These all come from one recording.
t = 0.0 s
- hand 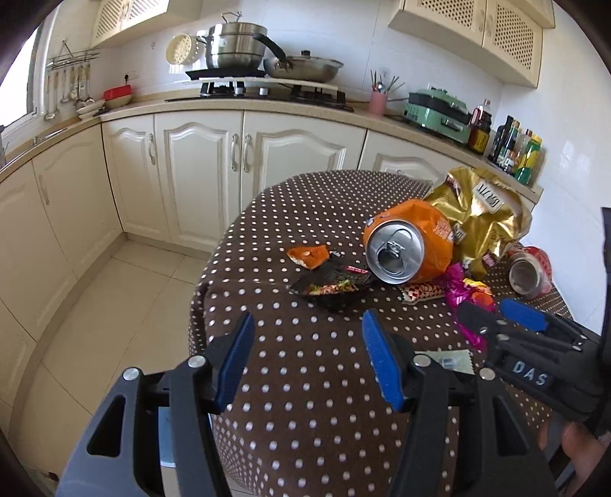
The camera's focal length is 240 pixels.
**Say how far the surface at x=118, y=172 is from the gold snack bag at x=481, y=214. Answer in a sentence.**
The distance separating the surface at x=118, y=172 and the gold snack bag at x=481, y=214 is roughly 1356 millimeters.

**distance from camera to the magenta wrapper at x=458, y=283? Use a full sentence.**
The camera's distance to the magenta wrapper at x=458, y=283 comes out to 182 millimeters.

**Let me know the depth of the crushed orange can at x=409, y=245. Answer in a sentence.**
The camera is separated from the crushed orange can at x=409, y=245 by 174 millimeters.

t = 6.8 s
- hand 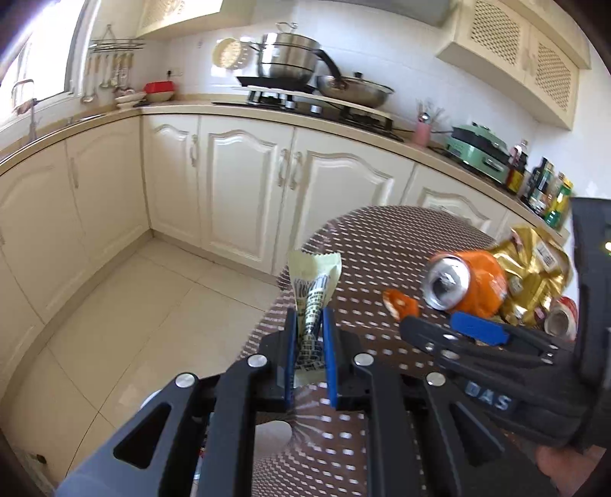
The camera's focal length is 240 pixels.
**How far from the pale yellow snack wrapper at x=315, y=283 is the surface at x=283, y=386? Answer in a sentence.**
Measured in 3D, the distance from the surface at x=283, y=386 to the pale yellow snack wrapper at x=315, y=283 is 66 millimeters.

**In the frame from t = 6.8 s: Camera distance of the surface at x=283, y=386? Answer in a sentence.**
Judging by eye, the surface at x=283, y=386 is 70 millimeters from the camera.

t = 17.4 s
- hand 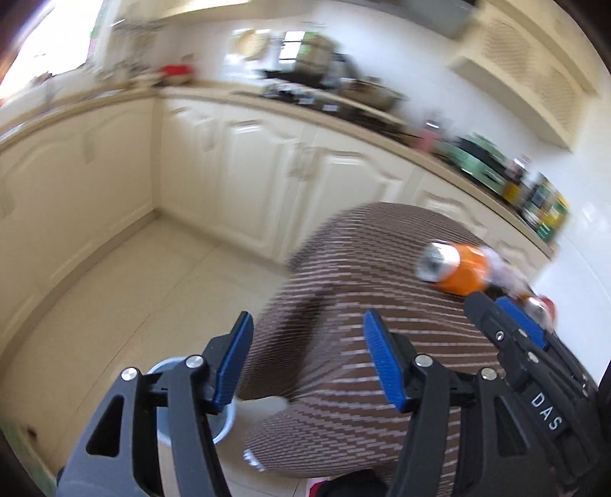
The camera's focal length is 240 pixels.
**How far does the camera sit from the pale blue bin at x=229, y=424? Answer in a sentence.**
Along the camera's viewing axis, the pale blue bin at x=229, y=424 is 420 millimeters out.

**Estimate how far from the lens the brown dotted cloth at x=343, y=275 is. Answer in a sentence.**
The brown dotted cloth at x=343, y=275 appears at a camera distance of 237 millimeters.

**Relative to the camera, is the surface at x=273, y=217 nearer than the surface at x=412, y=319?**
No.

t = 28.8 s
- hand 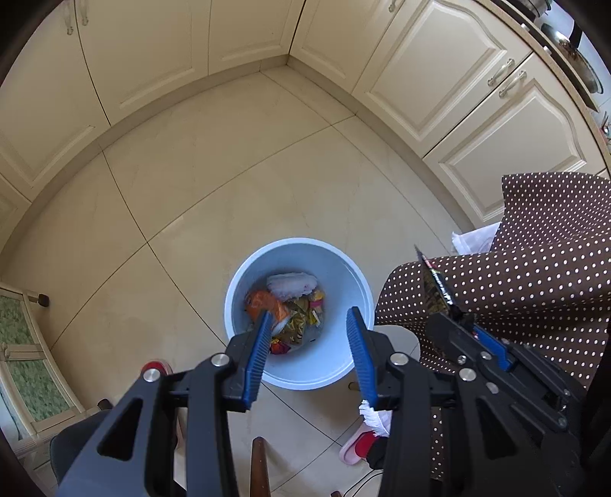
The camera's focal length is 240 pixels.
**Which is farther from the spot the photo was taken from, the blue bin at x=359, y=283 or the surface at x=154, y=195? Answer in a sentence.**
Comparing the blue bin at x=359, y=283 with the surface at x=154, y=195, the object at greater depth is the surface at x=154, y=195.

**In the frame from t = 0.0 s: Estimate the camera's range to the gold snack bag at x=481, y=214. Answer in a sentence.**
The estimated depth of the gold snack bag at x=481, y=214 from the camera is 185 millimeters.

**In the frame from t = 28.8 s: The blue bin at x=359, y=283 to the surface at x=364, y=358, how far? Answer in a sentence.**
The distance from the blue bin at x=359, y=283 to the surface at x=364, y=358 is 325 millimeters.

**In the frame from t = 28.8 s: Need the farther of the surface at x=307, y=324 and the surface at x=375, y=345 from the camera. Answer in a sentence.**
Of the surface at x=307, y=324 and the surface at x=375, y=345, the one farther from the camera is the surface at x=307, y=324.

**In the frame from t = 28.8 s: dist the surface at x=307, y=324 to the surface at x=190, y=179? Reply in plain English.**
Straight-line distance, the surface at x=307, y=324 to the surface at x=190, y=179: 542 millimeters.

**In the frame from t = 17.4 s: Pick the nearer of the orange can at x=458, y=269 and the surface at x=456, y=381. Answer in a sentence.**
In the comparison between the orange can at x=458, y=269 and the surface at x=456, y=381, the closer to the camera is the surface at x=456, y=381.

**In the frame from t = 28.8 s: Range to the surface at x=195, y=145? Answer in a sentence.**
The photo places the surface at x=195, y=145 at a depth of 666 millimeters.

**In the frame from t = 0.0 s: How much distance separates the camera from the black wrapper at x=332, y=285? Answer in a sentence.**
The camera is separated from the black wrapper at x=332, y=285 by 177 millimeters.

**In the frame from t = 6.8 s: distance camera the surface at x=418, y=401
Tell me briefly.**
The surface at x=418, y=401 is at a depth of 62 millimeters.

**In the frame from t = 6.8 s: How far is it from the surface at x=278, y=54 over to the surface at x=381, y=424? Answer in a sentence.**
The distance of the surface at x=278, y=54 from the surface at x=381, y=424 is about 1113 millimeters.

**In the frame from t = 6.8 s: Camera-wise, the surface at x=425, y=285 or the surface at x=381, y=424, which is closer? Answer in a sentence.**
Measured from the camera, the closer of the surface at x=425, y=285 and the surface at x=381, y=424 is the surface at x=381, y=424.

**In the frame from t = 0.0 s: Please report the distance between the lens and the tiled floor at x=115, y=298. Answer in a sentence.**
The tiled floor at x=115, y=298 has a depth from the camera of 847 millimeters.

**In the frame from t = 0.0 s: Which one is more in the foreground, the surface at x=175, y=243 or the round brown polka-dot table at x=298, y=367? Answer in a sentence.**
Looking at the surface at x=175, y=243 and the round brown polka-dot table at x=298, y=367, what sits nearer the lens is the round brown polka-dot table at x=298, y=367.

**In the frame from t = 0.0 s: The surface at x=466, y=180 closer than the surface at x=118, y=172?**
Yes.

